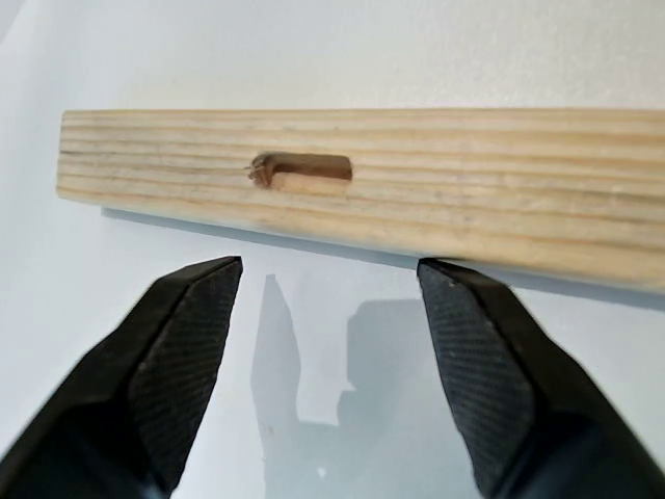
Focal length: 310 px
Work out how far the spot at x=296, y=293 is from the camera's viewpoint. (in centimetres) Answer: The range from the camera to the spot at x=296, y=293 is 11.6 cm.
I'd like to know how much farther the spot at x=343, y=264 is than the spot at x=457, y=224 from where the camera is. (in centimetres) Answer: The depth of the spot at x=343, y=264 exceeds that of the spot at x=457, y=224 by 2.5 cm.
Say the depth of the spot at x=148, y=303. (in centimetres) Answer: The distance between the camera and the spot at x=148, y=303 comes out to 6.6 cm.
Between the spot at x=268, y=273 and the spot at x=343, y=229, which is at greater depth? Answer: When the spot at x=268, y=273 and the spot at x=343, y=229 are compared by camera distance, the farther is the spot at x=268, y=273.
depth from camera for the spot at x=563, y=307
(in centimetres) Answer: The picture puts the spot at x=563, y=307 at a depth of 8.7 cm.
